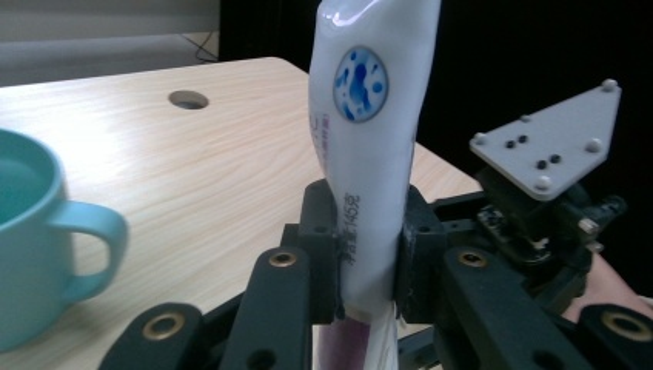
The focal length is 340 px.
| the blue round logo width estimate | 1.1 centimeters |
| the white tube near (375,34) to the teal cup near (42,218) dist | 17.2 centimeters |
